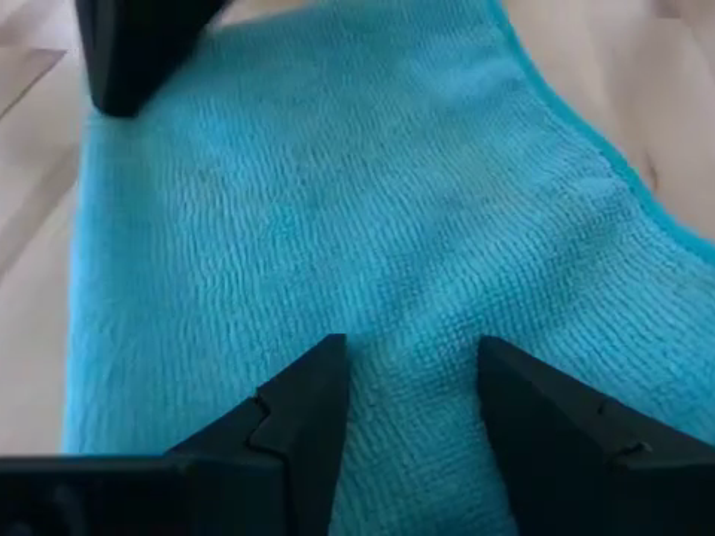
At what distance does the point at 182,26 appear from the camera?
0.504 ft

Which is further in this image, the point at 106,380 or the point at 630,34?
the point at 630,34

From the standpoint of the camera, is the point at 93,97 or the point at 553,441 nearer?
the point at 553,441

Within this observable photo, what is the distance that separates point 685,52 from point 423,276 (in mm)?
166

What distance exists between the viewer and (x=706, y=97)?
0.18m

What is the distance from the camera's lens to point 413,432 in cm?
10.1

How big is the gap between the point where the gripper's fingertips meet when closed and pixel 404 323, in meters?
0.009

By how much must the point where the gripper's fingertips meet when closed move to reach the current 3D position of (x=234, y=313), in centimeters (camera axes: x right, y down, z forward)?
(-4.3, -0.9, 1.0)

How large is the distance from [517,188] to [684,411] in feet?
0.23

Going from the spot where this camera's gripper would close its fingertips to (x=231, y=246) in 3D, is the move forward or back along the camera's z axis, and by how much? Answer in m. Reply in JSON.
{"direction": "forward", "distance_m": 0.022}

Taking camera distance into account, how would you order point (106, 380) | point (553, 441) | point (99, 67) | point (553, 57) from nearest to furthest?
point (553, 441) < point (106, 380) < point (99, 67) < point (553, 57)

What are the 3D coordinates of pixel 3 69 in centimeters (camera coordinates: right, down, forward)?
(-14.3, -8.1, 19.8)

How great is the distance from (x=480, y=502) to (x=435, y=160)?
9.7 centimetres

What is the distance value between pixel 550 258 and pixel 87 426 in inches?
4.51

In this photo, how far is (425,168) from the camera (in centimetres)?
14.6

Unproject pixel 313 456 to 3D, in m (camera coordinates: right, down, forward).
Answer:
(-0.007, 0.028, 0.072)

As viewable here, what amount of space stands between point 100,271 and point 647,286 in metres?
0.14

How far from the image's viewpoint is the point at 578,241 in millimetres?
126

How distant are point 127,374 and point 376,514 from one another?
0.06 metres

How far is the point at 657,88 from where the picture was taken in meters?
0.18

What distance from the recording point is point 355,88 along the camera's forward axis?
0.17 metres

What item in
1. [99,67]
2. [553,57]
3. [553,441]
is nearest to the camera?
[553,441]

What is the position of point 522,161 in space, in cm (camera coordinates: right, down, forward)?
(5.0, -3.3, 14.6)

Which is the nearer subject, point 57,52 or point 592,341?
point 592,341

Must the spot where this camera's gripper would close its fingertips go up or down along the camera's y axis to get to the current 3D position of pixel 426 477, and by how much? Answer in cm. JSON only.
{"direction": "down", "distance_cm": 2.2}

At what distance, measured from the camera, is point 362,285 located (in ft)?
0.40

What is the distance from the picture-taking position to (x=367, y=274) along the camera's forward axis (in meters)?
0.12
